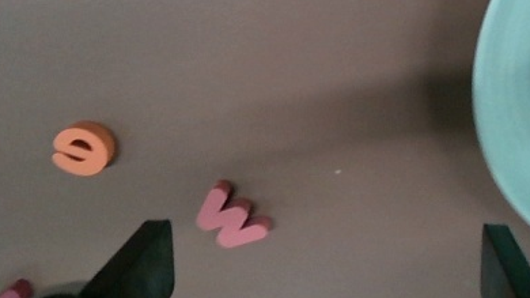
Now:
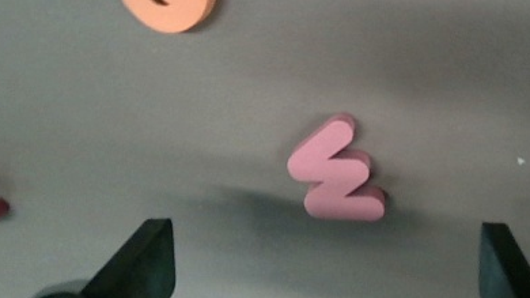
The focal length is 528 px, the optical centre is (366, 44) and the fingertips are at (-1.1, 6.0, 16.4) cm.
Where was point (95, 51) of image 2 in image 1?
[56, 197]
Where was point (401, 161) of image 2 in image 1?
[269, 194]
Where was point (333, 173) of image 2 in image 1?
[226, 219]
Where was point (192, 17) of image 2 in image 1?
[102, 161]
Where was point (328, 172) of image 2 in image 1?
[223, 219]
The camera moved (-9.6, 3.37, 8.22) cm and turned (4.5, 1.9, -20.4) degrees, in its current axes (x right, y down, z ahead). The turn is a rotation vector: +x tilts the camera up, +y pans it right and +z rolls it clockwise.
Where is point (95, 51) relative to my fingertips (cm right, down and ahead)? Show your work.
Match in image 1: (56, 197)
Lens distortion: small
Corrected for the turn = (56, 197) rotated by (-4.5, -1.9, 20.4) degrees = (-17, 119)
Parallax in x = -17 - 95 = -112 px
Pixels from centre = -17 - 366 = -383 px
Depth = (focal length * move right - pixels from centre * move ahead) / parallax = (528 * (-9.6) - (-383) * 8.22) / (-112) = (-5068.8 - (-3148.26)) / (-112) = -1920.54 / (-112) = 17.1 cm
Right of the camera = (x - centre x) * depth / focal length = (95 - 366) * 17.1 / 528 = -8.8 cm
Down from the camera = (y - centre y) * depth / focal length = (51 - 44) * 17.1 / 528 = 0.2 cm
From the fingertips = (right, down, depth) - fingertips = (-8.8, 0.2, 17.1) - (-1.1, 6.0, 16.4) = (-7.7, -5.8, 0.7) cm
Is that point where the fingertips would close? no
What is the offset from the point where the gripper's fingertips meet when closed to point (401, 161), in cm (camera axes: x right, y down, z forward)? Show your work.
Match in image 1: (269, 194)
Lens distortion: small
Corrected for the turn = (269, 194) rotated by (-4.5, -1.9, 20.4) degrees = (193, 192)
Parallax in x = 193 - 401 = -208 px
Pixels from centre = 193 - 366 = -173 px
Depth = (focal length * move right - pixels from centre * move ahead) / parallax = (528 * (-9.6) - (-173) * 8.22) / (-208) = (-5068.8 - (-1422.06)) / (-208) = -3646.74 / (-208) = 17.5 cm
Right of the camera = (x - centre x) * depth / focal length = (401 - 366) * 17.5 / 528 = 1.2 cm
Down from the camera = (y - centre y) * depth / focal length = (161 - 44) * 17.5 / 528 = 3.9 cm
From the fingertips = (right, down, depth) - fingertips = (1.2, 3.9, 17.5) - (-1.1, 6.0, 16.4) = (2.3, -2.1, 1.1) cm
Is that point where the fingertips would close? no
